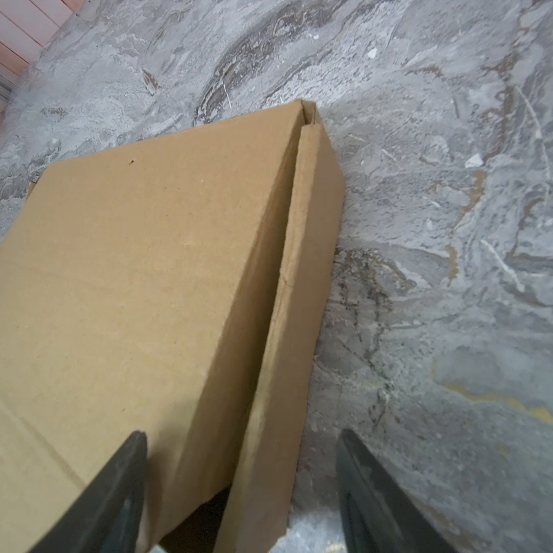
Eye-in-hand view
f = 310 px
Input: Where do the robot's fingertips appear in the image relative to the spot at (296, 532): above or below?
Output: above
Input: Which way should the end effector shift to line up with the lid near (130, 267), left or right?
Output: left
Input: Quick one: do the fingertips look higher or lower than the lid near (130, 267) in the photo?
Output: lower
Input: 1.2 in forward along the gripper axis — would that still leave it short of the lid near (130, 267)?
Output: yes
